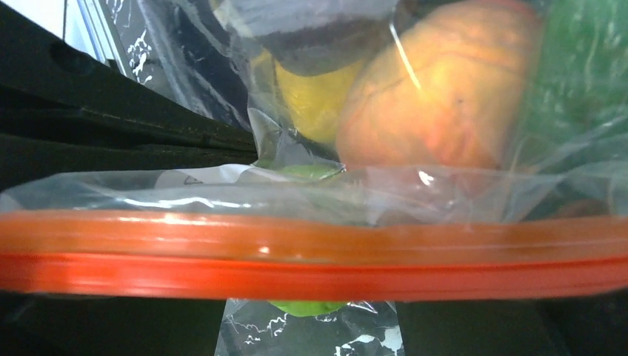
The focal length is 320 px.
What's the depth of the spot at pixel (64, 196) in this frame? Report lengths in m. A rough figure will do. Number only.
0.07
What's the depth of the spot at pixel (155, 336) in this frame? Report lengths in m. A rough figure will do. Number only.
0.07
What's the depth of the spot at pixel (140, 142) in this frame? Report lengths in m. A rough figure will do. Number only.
0.10
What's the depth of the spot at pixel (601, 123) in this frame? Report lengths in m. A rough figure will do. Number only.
0.10
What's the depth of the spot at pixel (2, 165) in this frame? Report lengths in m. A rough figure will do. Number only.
0.07
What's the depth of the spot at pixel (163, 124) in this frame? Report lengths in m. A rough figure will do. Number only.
0.10
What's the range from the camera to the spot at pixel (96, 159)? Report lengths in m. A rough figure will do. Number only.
0.08
